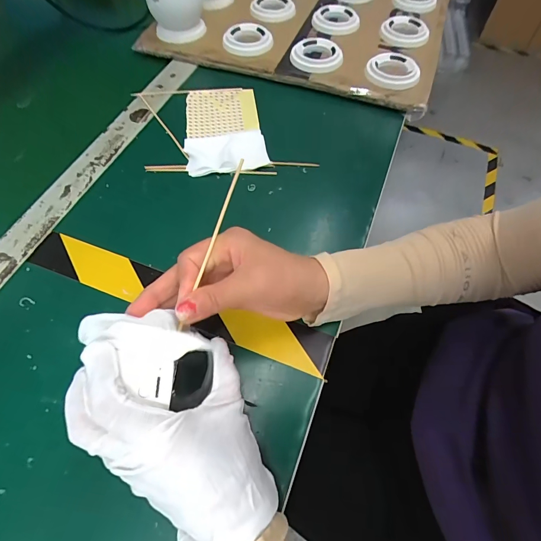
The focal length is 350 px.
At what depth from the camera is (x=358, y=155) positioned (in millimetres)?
495

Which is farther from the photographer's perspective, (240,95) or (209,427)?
(240,95)

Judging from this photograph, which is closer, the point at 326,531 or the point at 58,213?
the point at 58,213

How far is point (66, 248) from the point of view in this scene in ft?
1.120

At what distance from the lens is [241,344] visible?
29.5cm

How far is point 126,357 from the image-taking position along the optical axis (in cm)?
20.5

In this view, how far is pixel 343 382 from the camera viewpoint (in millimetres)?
481

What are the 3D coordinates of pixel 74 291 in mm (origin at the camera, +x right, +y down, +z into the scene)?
(-180, 19, 317)

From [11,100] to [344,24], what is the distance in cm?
69.3

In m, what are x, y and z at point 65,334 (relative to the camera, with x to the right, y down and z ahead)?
(-0.177, 0.055, 0.298)

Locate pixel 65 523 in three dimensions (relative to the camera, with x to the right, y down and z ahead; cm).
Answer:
(-13.7, 17.0, 23.2)

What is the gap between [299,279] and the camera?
0.788 ft

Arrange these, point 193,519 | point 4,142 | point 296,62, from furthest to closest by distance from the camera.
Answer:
point 4,142 > point 296,62 > point 193,519

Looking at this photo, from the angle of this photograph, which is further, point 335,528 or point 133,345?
point 335,528

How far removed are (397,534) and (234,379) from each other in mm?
358

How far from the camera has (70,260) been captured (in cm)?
33.4

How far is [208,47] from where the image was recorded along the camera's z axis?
1.741ft

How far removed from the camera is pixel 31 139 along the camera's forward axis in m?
0.818

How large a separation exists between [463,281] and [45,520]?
36.6 cm

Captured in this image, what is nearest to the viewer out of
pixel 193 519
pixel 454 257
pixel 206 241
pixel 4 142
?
pixel 193 519

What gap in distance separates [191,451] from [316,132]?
41.3 centimetres

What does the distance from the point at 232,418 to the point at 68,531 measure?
137mm

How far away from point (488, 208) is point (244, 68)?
1.418 metres
